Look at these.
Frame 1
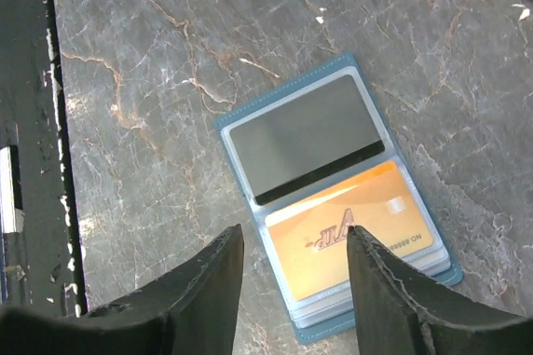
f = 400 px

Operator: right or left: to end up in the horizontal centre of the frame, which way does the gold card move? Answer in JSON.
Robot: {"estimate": "left"}
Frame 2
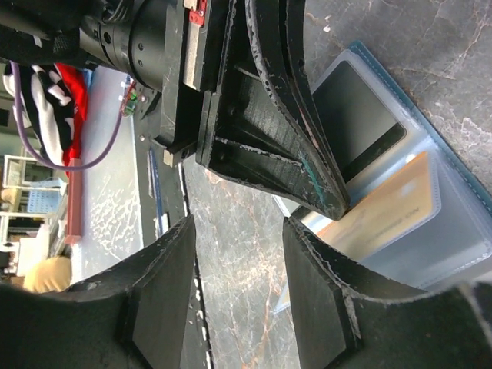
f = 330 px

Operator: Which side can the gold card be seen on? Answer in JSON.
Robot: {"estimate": "right"}
